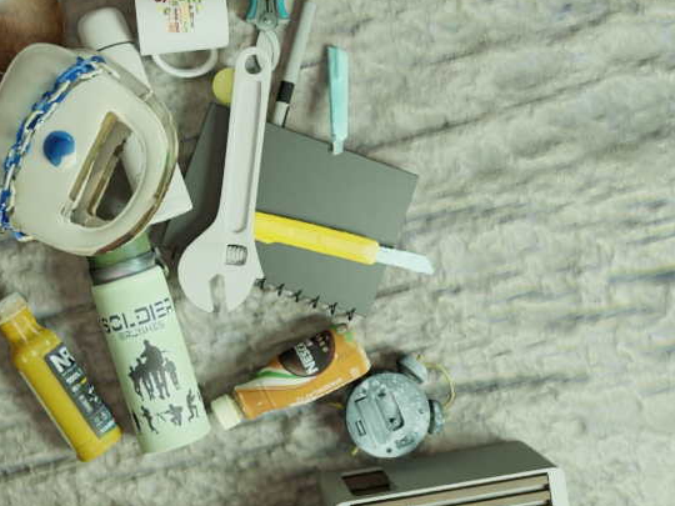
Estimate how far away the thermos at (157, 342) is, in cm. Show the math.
Edges: (118, 247), (177, 449)
True span across the view ≈ 21.5 cm
Apparent span = √((177 - 118)² + (449 - 247)²) = 210 px
Focal length ≈ 1150 px
Distance from the camera = focal length × true span / apparent span = 1150 × 21.5 / 210 = 117.7 cm
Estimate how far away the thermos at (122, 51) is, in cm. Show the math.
Edges: (96, 10), (175, 216)
True span across the view ≈ 22.6 cm
Apparent span = √((175 - 96)² + (216 - 10)²) = 221 px
Distance from the camera = focal length × true span / apparent span = 1150 × 22.6 / 221 = 117.6 cm
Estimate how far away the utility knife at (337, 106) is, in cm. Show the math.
Edges: (337, 46), (342, 153)
True span across the view ≈ 11.2 cm
Apparent span = √((342 - 337)² + (153 - 46)²) = 107 px
Distance from the camera = focal length × true span / apparent span = 1150 × 11.2 / 107 = 120.4 cm
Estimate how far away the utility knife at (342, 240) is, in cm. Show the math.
Edges: (253, 226), (431, 262)
True span across the view ≈ 18.8 cm
Apparent span = √((431 - 253)² + (262 - 226)²) = 182 px
Distance from the camera = focal length × true span / apparent span = 1150 × 18.8 / 182 = 118.8 cm
